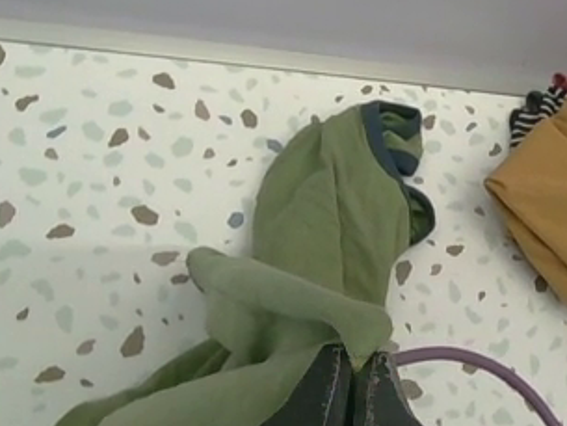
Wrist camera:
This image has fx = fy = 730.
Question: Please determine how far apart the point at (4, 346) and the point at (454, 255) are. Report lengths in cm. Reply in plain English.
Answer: roughly 36.6 centimeters

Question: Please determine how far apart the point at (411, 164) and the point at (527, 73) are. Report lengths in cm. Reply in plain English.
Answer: roughly 21.5 centimeters

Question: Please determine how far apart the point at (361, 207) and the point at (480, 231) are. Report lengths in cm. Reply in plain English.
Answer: roughly 14.5 centimeters

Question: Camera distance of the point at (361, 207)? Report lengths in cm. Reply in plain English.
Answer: Somewhere near 58.2 centimeters.

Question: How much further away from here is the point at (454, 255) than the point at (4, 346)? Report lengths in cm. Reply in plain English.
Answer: Close to 11.8 centimeters.

